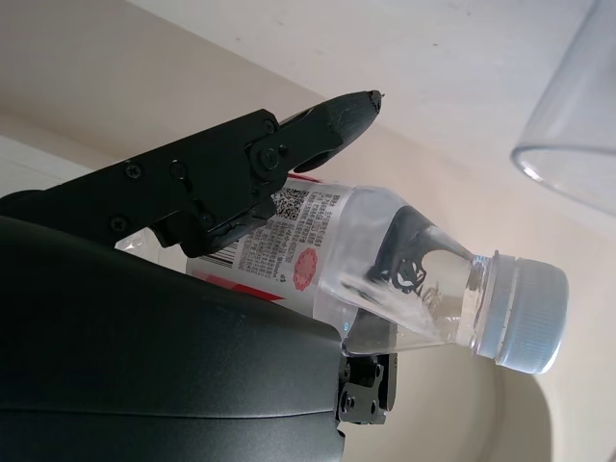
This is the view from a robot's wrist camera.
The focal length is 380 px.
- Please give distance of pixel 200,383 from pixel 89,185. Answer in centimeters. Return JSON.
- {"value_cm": 4}
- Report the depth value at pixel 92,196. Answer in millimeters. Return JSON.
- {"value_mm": 71}
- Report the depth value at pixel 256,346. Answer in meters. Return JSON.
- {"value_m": 0.07}
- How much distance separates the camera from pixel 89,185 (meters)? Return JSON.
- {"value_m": 0.07}
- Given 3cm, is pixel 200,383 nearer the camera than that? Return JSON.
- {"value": false}
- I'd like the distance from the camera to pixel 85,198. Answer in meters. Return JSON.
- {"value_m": 0.07}
